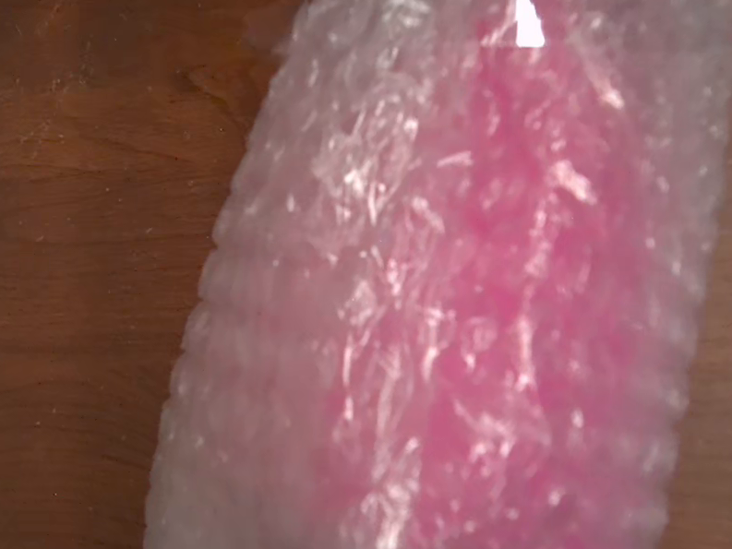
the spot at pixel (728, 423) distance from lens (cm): 18.4
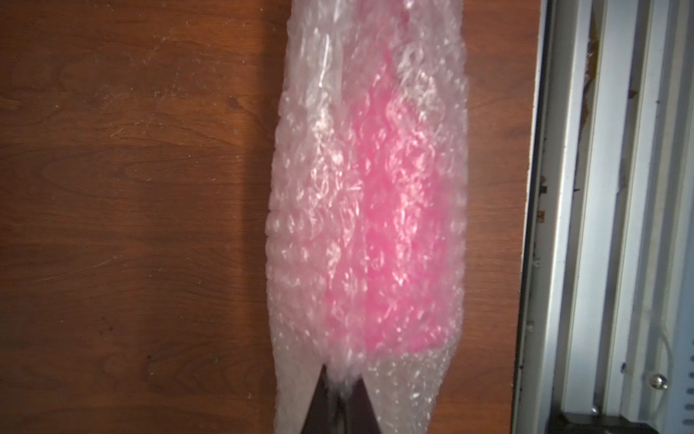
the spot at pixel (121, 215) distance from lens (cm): 17.0
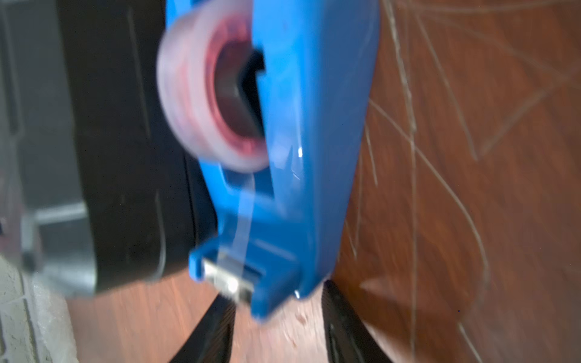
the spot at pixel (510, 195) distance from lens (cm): 6.1
